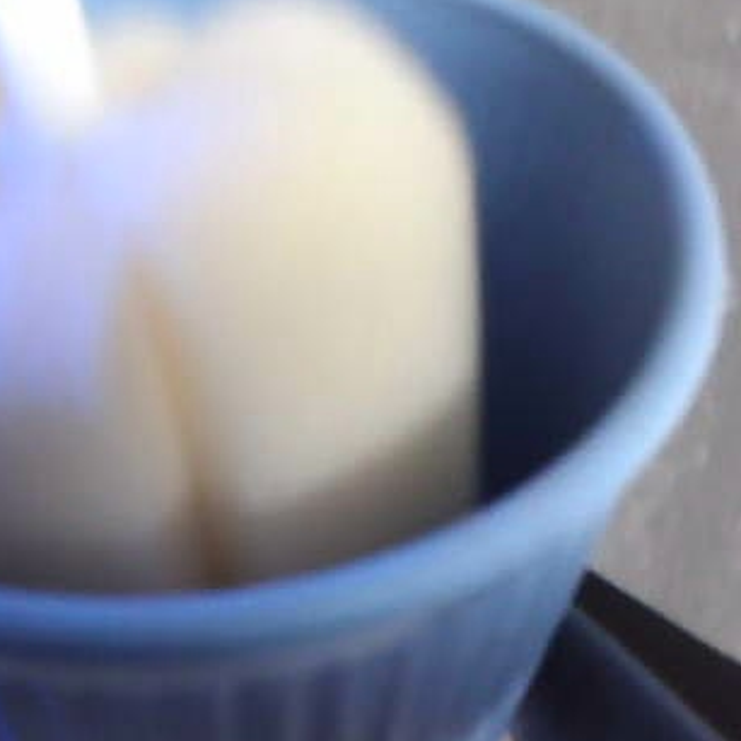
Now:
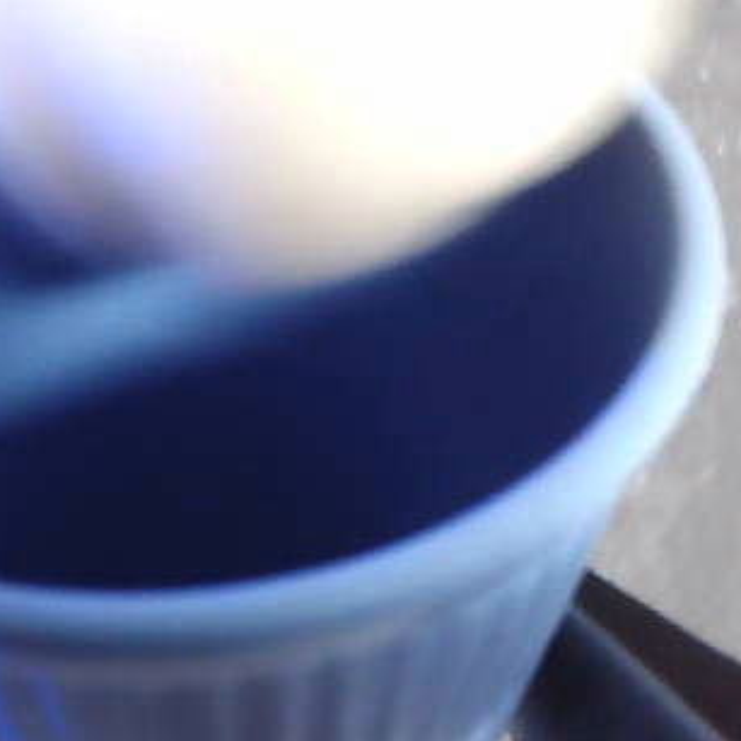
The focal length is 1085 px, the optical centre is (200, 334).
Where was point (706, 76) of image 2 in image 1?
[733, 34]
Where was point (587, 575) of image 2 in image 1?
on the gripper
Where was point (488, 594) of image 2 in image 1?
on the gripper
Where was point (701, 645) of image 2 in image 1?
on the gripper
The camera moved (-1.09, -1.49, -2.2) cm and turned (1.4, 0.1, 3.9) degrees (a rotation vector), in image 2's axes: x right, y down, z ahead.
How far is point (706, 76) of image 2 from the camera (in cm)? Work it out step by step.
Same point in image 1: (733, 34)
Lens distortion: small
With the camera's turn undone = (733, 34) rotated by (-1.4, -0.1, -3.9) degrees = (706, 27)
Disparity in y = 27 - 76 = -49 px
Pixels from centre = 27 - 334 = -307 px
Depth = (focal length * move down - pixels from centre * move ahead) / disparity = (1085 * (-1.49) - (-307) * (-2.2)) / (-49) = (-1616.65 - 675.4) / (-49) = -2292.05 / (-49) = 46.8 cm
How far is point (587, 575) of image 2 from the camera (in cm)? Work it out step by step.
Same point in image 1: it moves with the camera, so can't triangulate
Estimated depth: about 11.3 cm
